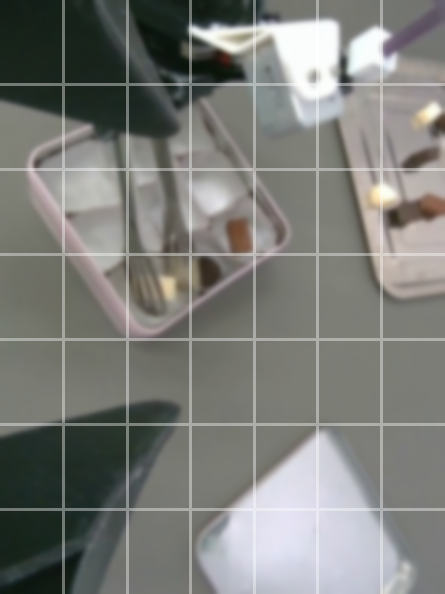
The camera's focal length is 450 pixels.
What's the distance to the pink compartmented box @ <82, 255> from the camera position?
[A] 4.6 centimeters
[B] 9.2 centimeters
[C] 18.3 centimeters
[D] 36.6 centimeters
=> D
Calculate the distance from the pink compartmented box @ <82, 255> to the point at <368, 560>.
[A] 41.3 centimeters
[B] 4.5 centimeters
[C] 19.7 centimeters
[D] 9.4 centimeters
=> A
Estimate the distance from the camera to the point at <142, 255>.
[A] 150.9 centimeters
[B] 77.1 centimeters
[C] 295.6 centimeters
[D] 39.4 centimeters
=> D
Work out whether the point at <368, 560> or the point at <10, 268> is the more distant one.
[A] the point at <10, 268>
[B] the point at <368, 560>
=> B
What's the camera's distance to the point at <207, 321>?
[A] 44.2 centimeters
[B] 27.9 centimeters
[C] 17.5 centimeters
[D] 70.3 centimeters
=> A
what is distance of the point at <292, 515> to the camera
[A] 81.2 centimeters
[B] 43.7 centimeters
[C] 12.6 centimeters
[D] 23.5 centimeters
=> B
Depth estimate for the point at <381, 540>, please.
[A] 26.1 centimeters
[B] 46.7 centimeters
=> B
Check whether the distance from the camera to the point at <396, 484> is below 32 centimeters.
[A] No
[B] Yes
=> A
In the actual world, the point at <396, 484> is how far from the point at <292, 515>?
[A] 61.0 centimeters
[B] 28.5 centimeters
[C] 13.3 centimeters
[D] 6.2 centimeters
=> C
